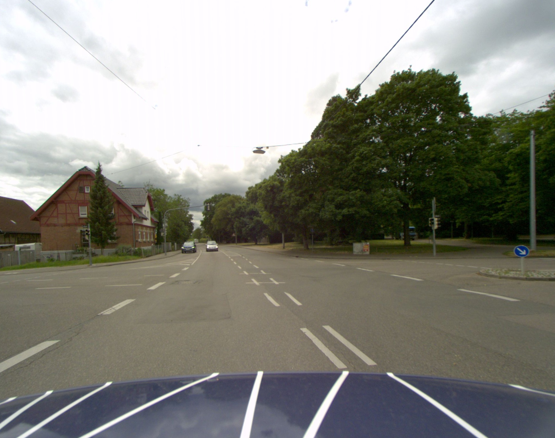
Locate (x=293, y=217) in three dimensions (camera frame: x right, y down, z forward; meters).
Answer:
(1.57, -0.04, 26.48)

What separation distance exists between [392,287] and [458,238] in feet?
139

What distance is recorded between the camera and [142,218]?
98.0ft

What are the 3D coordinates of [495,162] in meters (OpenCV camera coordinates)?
(24.84, -6.27, 31.60)

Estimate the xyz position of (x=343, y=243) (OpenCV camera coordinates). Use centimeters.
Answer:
(918, 356, 3631)

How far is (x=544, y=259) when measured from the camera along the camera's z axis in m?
17.6

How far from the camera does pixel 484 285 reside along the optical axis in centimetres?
880

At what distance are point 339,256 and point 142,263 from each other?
17.5 m

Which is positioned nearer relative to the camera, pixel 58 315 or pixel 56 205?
pixel 58 315

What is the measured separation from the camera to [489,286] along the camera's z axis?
8755 millimetres

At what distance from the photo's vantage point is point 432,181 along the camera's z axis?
853 inches

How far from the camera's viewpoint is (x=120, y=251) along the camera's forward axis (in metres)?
24.4

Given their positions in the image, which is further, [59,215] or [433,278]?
[59,215]

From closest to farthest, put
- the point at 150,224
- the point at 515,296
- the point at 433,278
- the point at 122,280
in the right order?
the point at 515,296 → the point at 433,278 → the point at 122,280 → the point at 150,224

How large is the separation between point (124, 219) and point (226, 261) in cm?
1715

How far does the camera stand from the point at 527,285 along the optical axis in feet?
28.2

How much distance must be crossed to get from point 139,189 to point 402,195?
104 feet

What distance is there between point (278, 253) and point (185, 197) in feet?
90.7

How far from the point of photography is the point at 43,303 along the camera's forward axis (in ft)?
23.4

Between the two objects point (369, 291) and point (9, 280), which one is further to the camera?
point (9, 280)

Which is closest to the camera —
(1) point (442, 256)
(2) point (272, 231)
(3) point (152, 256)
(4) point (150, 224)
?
(1) point (442, 256)

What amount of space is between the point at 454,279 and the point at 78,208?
34882 mm

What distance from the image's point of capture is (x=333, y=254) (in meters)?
25.0
